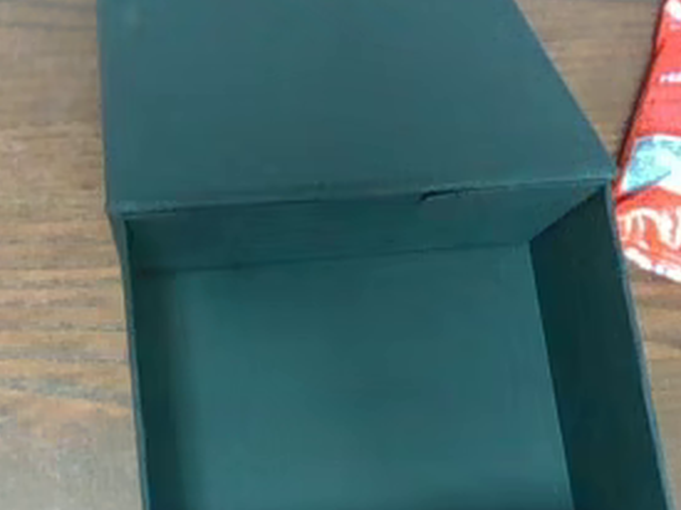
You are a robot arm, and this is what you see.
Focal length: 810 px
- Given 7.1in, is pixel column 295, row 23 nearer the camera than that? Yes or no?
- no
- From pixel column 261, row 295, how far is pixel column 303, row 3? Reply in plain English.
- Estimated: 5.5in.
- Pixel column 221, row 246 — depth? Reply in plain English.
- 13.5in or so.
